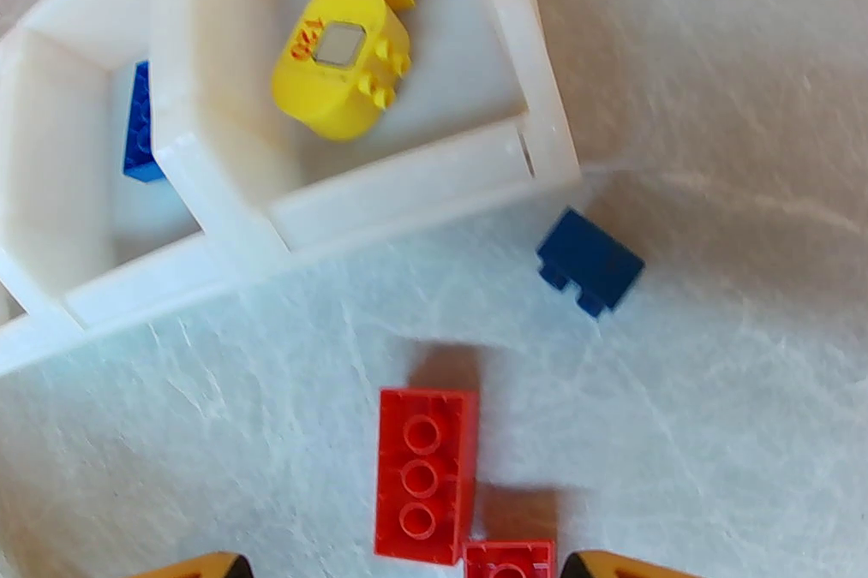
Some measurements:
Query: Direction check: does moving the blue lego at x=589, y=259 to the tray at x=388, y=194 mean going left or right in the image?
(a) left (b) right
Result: a
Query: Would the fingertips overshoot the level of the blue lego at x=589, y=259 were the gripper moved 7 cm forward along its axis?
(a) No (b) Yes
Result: a
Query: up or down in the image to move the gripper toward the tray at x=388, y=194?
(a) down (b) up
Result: b
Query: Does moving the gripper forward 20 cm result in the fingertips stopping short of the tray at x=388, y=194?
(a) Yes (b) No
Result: b
